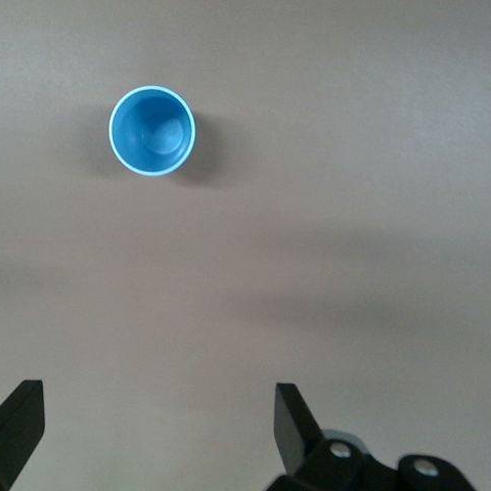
| the light-blue cup alignment move from the tool axis (centimeters; positive means right and up) | [-3.0, +16.7] |
| forward reach from fingertips to the light-blue cup (centimeters) | 31.0 |
